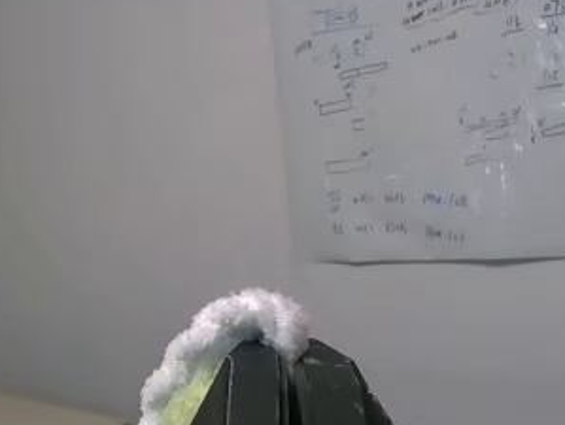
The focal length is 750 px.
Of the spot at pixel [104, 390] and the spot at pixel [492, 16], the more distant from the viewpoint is the spot at pixel [104, 390].
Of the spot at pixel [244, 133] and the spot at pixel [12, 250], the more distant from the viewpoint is the spot at pixel [12, 250].
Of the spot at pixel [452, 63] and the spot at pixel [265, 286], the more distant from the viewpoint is the spot at pixel [265, 286].
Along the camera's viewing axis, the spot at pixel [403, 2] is 1.41 meters out.
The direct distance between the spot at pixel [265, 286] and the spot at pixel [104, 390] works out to 0.62 meters.
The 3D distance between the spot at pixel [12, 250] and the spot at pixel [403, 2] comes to 1.31 meters.
